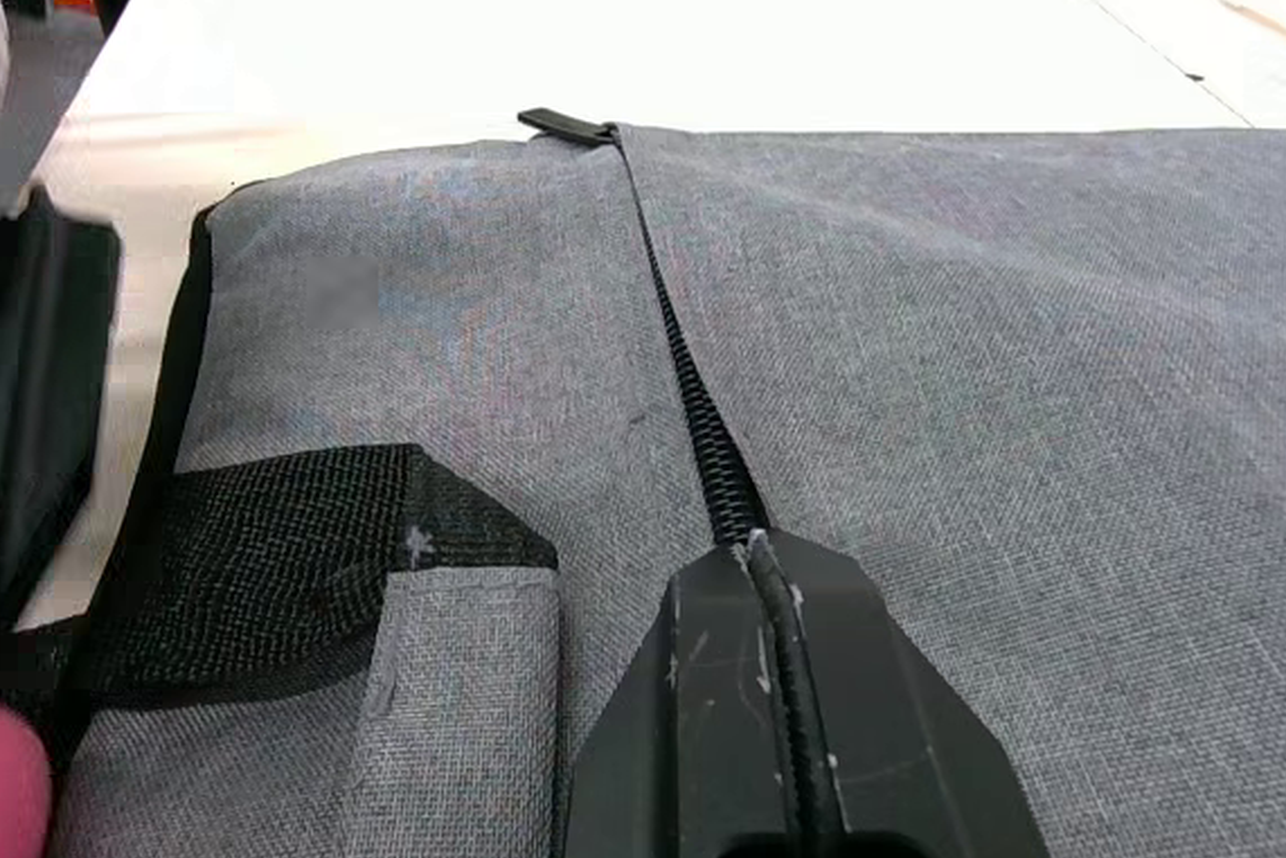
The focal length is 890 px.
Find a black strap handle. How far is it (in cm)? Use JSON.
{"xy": [309, 579], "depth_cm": 9.8}
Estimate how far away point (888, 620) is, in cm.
7.0
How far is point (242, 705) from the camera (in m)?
0.092
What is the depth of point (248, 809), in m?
0.084
